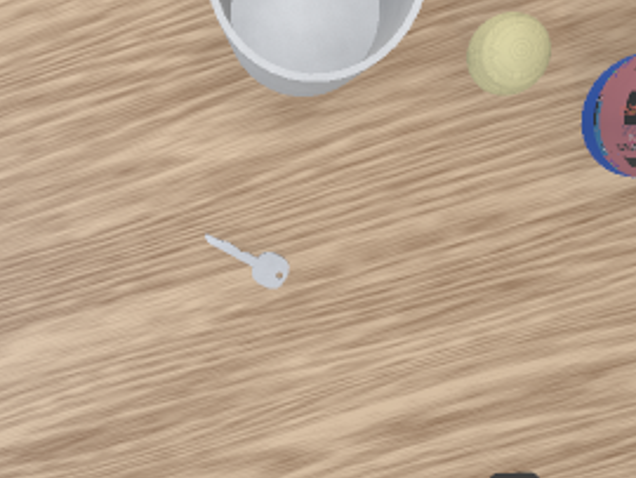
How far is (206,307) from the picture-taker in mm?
398

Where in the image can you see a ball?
[509, 52]

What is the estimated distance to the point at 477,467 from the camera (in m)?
0.424

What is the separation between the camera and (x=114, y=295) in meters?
0.394

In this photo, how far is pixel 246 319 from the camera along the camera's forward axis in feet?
1.316

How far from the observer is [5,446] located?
1.322 feet

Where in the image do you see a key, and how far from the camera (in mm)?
(260, 264), 394 mm
